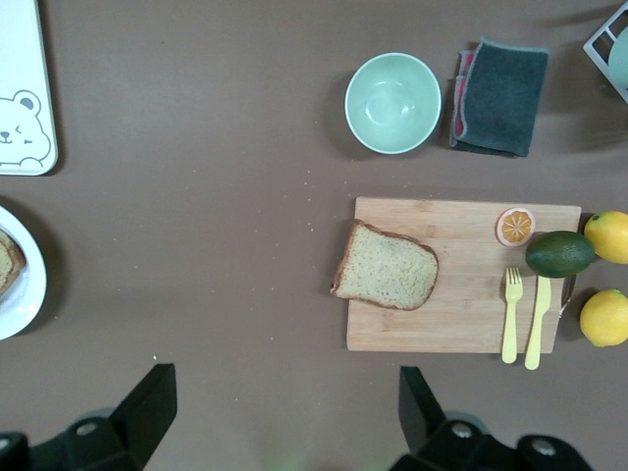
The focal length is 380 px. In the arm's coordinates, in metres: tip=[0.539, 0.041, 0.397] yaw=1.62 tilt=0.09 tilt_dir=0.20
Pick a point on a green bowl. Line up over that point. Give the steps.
Green bowl: pixel (393, 92)
Where the gripper would land: (302, 222)
Offset right in the image: about 0.125 m
Offset up in the image: about 0.176 m
Image right, in the arm's axes = (cos(yaw), sin(yaw)) = (cos(1.62), sin(1.62)) = (-0.049, 0.999)
Image up, in the arm's axes = (-sin(yaw), cos(yaw)) = (-0.999, -0.049)
Move = offset right * image right + offset up * image up = 0.125 * (-0.049, 0.999) + 0.176 * (-0.999, -0.049) = (-0.182, 0.116) m
Target = tip + move = (0.539, 0.041) + (-0.182, 0.116) = (0.357, 0.157) m
Distance to move = sqrt((-0.182)^2 + 0.116^2) = 0.216 m
Lined up before the move (within 0.02 m)? 0.216 >= 0.02, so no
